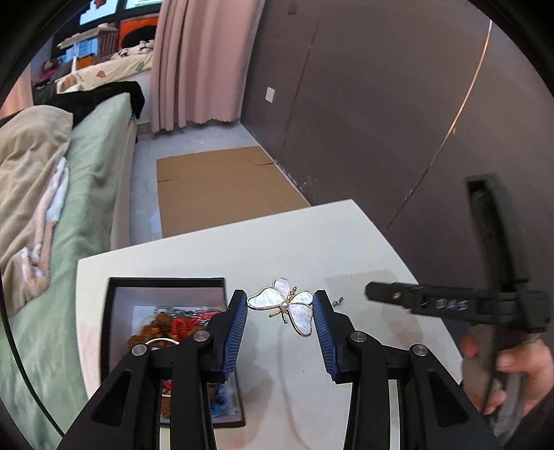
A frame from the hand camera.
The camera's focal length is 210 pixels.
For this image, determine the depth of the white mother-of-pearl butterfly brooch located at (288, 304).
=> About 13.1 centimetres.
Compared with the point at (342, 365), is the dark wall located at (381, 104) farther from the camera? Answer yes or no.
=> Yes.
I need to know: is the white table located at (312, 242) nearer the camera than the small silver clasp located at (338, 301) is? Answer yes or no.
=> No.
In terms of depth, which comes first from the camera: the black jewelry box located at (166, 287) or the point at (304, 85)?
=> The black jewelry box located at (166, 287) sits closer.
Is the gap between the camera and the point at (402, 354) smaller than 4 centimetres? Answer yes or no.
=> No.
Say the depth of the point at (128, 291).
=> The camera is 15.1 centimetres from the point at (128, 291).
